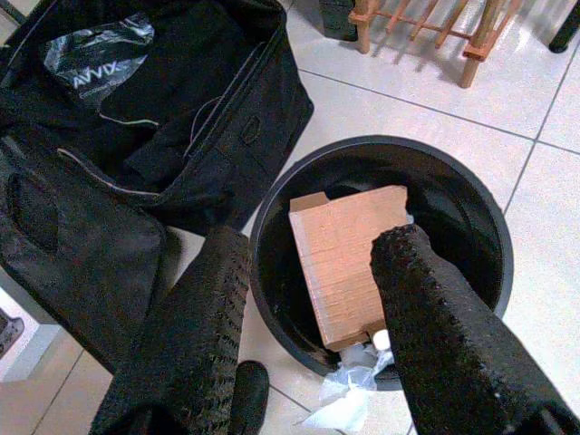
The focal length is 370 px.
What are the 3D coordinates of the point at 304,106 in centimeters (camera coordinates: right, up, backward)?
(2.5, 19.6, -64.6)

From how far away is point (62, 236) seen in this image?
0.599 meters

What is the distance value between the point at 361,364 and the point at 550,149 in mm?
522

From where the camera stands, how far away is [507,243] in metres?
0.302

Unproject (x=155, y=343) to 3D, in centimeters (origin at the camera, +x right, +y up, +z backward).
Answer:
(-2.3, -2.2, -6.2)

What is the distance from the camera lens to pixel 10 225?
2.139 ft

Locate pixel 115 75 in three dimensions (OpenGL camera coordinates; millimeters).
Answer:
(-321, 258, -658)

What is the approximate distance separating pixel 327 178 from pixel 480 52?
0.394 metres

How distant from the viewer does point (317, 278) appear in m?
0.384

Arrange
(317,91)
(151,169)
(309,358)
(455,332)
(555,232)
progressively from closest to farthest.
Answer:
1. (455,332)
2. (309,358)
3. (151,169)
4. (555,232)
5. (317,91)

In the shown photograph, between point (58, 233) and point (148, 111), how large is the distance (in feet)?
0.900

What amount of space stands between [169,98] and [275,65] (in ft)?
0.521

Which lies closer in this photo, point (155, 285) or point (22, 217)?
point (155, 285)

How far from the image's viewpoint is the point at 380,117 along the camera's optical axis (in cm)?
68.5

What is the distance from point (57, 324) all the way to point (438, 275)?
75.7 centimetres

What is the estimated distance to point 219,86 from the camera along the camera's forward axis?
0.519 m

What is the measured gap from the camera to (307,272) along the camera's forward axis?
0.385 m

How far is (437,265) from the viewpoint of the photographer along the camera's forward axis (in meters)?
0.077

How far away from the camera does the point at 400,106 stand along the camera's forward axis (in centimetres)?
68.8

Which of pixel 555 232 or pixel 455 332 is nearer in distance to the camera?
pixel 455 332

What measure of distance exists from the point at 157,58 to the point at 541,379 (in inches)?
23.39

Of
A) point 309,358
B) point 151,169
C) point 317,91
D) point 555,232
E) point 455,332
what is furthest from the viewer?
point 317,91

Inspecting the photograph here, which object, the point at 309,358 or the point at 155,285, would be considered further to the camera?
the point at 155,285
